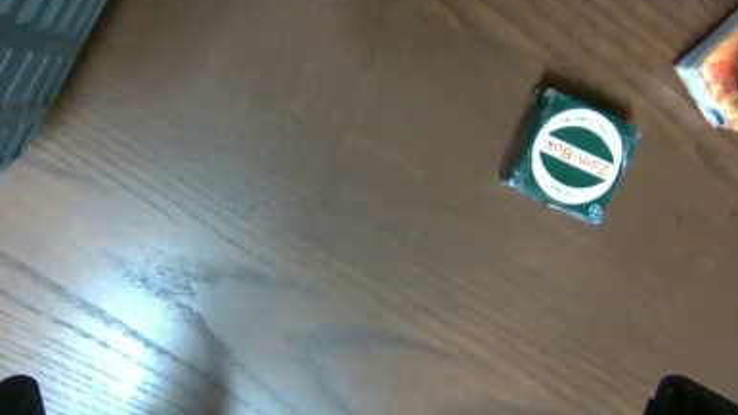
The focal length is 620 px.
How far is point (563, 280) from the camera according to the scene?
40.8 centimetres

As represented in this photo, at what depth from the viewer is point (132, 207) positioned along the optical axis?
1.196 ft

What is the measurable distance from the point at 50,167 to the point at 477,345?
0.28 meters

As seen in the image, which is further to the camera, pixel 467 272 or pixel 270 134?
pixel 467 272

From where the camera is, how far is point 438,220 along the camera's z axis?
39.1 cm

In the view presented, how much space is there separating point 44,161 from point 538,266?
1.015ft

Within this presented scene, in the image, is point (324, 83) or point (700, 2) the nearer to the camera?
point (324, 83)

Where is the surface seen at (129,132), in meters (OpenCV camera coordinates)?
(-0.141, -0.044, 0.358)

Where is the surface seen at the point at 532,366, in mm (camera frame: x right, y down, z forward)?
(107, 104, 414)

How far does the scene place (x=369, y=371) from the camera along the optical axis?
0.40m

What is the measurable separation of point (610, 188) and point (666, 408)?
300mm

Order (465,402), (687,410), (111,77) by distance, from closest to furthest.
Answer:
(687,410), (111,77), (465,402)

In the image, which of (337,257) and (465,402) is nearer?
(337,257)

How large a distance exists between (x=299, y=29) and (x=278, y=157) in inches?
3.02

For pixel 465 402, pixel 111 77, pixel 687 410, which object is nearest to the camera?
pixel 687 410

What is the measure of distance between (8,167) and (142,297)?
109 mm

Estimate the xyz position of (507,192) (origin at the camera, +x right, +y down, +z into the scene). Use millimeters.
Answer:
(87, -10, 395)

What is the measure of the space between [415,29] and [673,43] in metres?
0.17

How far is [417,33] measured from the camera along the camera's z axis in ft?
1.23

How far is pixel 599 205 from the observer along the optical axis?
0.37 meters

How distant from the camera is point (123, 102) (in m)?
0.35

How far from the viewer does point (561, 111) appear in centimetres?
36.5

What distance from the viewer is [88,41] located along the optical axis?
1.142 ft
